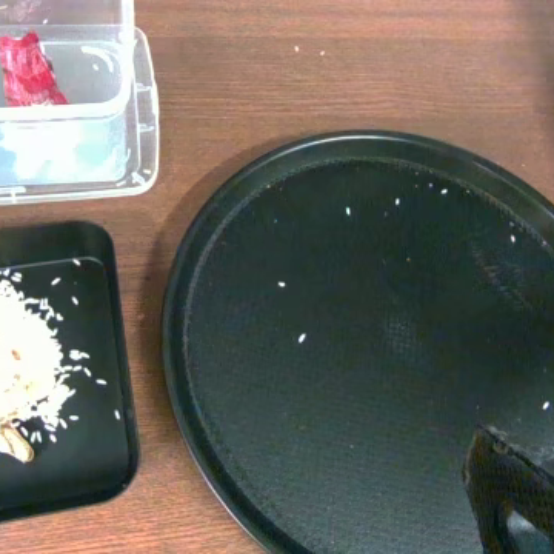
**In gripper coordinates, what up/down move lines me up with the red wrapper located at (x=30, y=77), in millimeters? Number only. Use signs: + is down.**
-39

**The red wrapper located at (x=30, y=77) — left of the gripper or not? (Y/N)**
Y

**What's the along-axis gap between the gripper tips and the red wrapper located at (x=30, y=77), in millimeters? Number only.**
386

